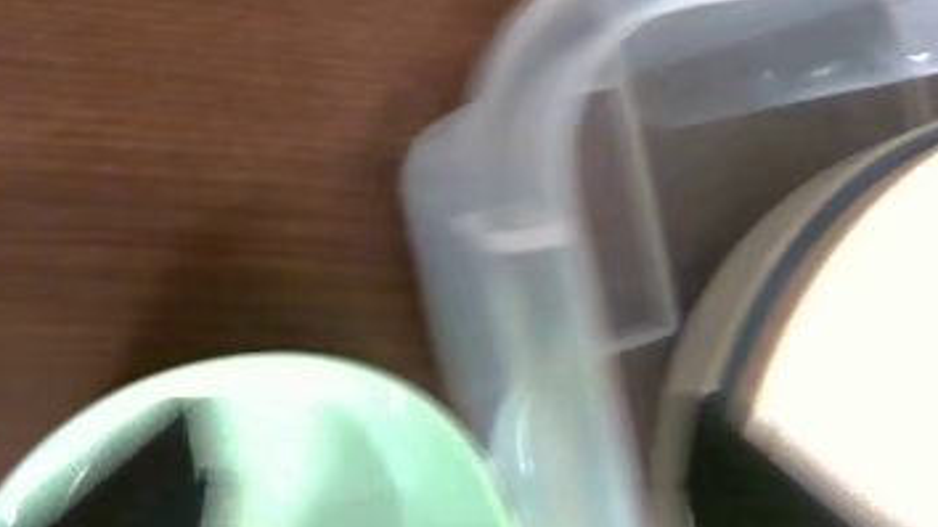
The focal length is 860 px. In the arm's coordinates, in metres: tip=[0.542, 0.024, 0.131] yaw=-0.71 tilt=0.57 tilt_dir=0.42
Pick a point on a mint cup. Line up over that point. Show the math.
Mint cup: pixel (359, 517)
Where the gripper would land: (311, 291)
Error right in the image ≈ 0.014 m
Error up in the image ≈ -0.061 m
Image right, in the arm's axes = (cos(yaw), sin(yaw)) = (cos(-0.71), sin(-0.71)) = (0.758, -0.652)
Image up, in the arm's axes = (-sin(yaw), cos(yaw)) = (0.652, 0.758)
Move = error right × image right + error up × image up = 0.014 × (0.758, -0.652) + (-0.061) × (0.652, 0.758) = (-0.029, -0.055) m
Target = tip + move = (0.542, 0.024) + (-0.029, -0.055) = (0.513, -0.031) m
Distance to move = √((-0.029)² + (-0.055)²) = 0.062 m
Lined up before moving (within 0.02 m)? 0.062 ≥ 0.02, so no
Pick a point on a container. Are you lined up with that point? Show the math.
Container: pixel (724, 54)
Where the gripper would land: (311, 291)
Error right in the image ≈ 0.124 m
Error up in the image ≈ 0.069 m
Image right, in the arm's axes = (cos(yaw), sin(yaw)) = (cos(-0.71), sin(-0.71)) = (0.758, -0.652)
Image up, in the arm's axes = (-sin(yaw), cos(yaw)) = (0.652, 0.758)
Move = error right × image right + error up × image up = 0.124 × (0.758, -0.652) + 0.069 × (0.652, 0.758) = (0.139, -0.029) m
Target = tip + move = (0.542, 0.024) + (0.139, -0.029) = (0.681, -0.005) m
Distance to move = √(0.139² + (-0.029)²) = 0.142 m
Lined up (within 0.02 m)? 0.142 ≥ 0.02, so no
